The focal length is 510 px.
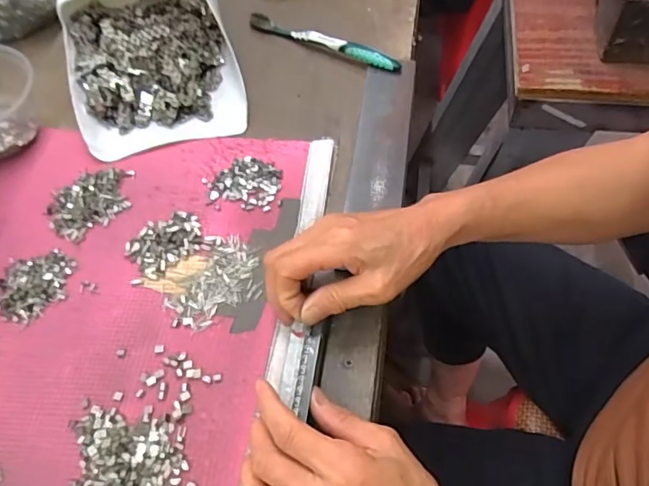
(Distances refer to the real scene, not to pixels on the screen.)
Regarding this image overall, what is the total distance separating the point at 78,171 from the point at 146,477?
278mm

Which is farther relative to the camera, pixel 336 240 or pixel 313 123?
pixel 313 123

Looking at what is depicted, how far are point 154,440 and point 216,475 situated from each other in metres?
0.049

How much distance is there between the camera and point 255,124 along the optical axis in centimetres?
50.8

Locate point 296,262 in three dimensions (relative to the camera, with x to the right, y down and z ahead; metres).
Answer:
(-0.017, 0.013, 0.333)

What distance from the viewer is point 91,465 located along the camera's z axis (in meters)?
0.351

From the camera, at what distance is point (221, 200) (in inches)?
17.62

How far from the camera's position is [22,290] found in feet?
1.375

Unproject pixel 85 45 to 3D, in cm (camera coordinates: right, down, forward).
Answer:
(-22.9, -19.2, 51.3)

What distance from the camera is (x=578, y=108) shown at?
0.549 metres

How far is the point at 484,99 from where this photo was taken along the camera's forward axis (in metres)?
0.912

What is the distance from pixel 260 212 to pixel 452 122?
67.4 cm

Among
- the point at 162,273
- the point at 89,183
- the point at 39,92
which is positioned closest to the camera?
the point at 162,273

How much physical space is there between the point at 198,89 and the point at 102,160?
11.0 centimetres

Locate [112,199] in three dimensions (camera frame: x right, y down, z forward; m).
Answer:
(-0.182, -0.038, 0.458)

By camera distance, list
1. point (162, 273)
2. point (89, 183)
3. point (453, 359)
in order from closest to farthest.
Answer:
1. point (162, 273)
2. point (89, 183)
3. point (453, 359)

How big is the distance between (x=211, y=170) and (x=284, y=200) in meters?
0.078

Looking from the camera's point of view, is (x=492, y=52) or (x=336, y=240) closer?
(x=336, y=240)

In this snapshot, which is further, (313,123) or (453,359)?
(453,359)

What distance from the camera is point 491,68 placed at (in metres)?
0.824

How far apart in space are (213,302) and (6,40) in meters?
0.431

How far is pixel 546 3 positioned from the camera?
0.602 metres

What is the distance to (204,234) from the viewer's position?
0.434 m
